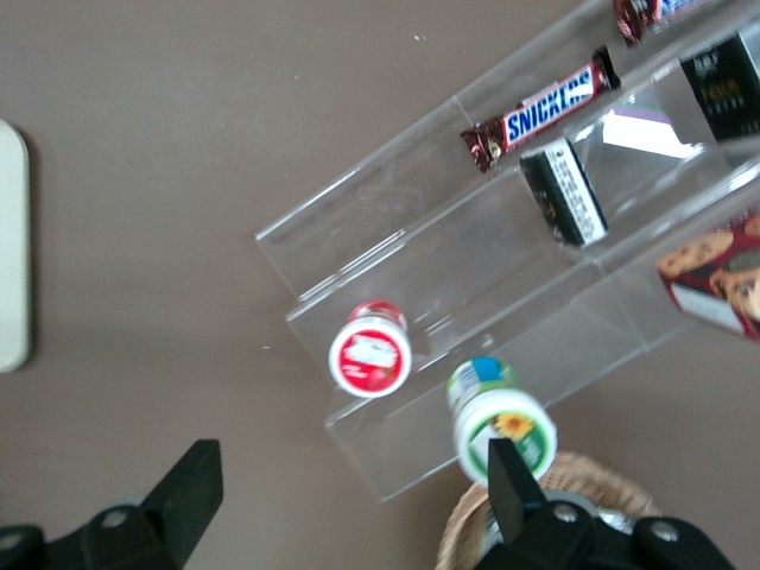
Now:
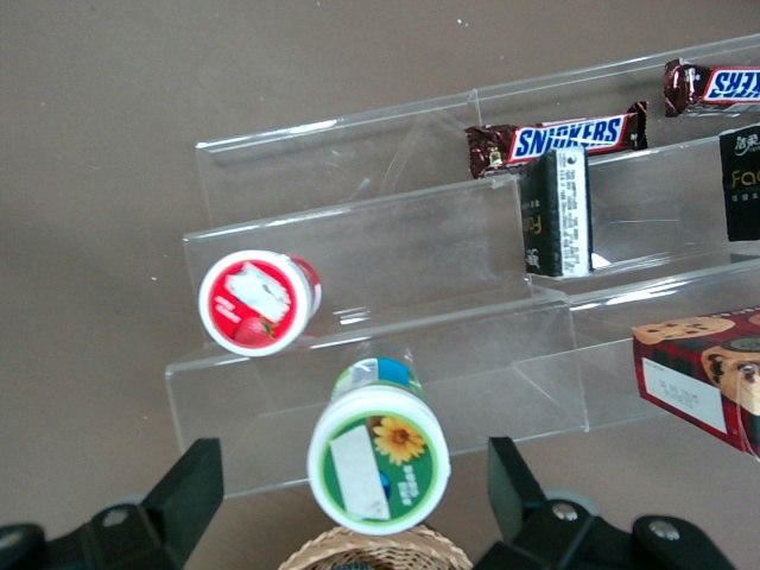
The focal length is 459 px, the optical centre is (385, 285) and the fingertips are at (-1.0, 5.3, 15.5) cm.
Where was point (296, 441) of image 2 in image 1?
[435, 437]
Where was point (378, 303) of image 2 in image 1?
[450, 308]
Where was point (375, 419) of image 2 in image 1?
[494, 419]
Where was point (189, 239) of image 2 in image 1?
[291, 319]
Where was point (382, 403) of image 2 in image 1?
[494, 406]
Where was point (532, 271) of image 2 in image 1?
[560, 241]
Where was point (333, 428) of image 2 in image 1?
[468, 434]
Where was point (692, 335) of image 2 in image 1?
[701, 262]
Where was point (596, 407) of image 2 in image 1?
[648, 328]
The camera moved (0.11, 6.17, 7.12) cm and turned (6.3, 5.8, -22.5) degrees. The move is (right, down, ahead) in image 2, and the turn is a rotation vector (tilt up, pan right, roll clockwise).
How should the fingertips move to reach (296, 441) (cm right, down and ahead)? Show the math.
Same point in image 1: (435, 437)
Lens distortion: small
Corrected for the turn = (435, 437) rotated by (-6.3, -5.8, 22.5) degrees = (316, 493)
Disparity in y = 493 − 441 = 52 px
Pixels from centre = 493 − 285 = 208 px
Depth = (focal length × move down − pixels from centre × move ahead) / disparity = (459 × 6.17 − 208 × 7.12) / 52 = (2832.03 − 1480.96) / 52 = 1351.07 / 52 = 26.0 cm
Right of the camera = (x − centre x) × depth / focal length = (296 − 385) × 26.0 / 459 = -5.0 cm
Down from the camera = (y − centre y) × depth / focal length = (441 − 285) × 26.0 / 459 = 8.8 cm
Offset = (right, down, depth) − fingertips = (-5.0, 8.8, 26.0) − (-1.0, 5.3, 15.5) = (-4.0, 3.5, 10.5) cm
If I closed now, would that point be between the fingertips? no
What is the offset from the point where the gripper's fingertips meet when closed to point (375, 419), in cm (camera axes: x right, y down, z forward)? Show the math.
Same point in image 1: (494, 419)
Lens distortion: small
Corrected for the turn = (494, 419) rotated by (-6.3, -5.8, 22.5) degrees = (380, 496)
Disparity in y = 496 − 419 = 77 px
Pixels from centre = 496 − 285 = 211 px
Depth = (focal length × move down − pixels from centre × move ahead) / disparity = (459 × 6.17 − 211 × 7.12) / 77 = (2832.03 − 1502.32) / 77 = 1329.71 / 77 = 17.3 cm
Right of the camera = (x − centre x) × depth / focal length = (375 − 385) × 17.3 / 459 = -0.4 cm
Down from the camera = (y − centre y) × depth / focal length = (419 − 285) × 17.3 / 459 = 5.1 cm
Offset = (right, down, depth) − fingertips = (-0.4, 5.1, 17.3) − (-1.0, 5.3, 15.5) = (0.6, -0.2, 1.8) cm
If I closed now, would that point be between the fingertips? no
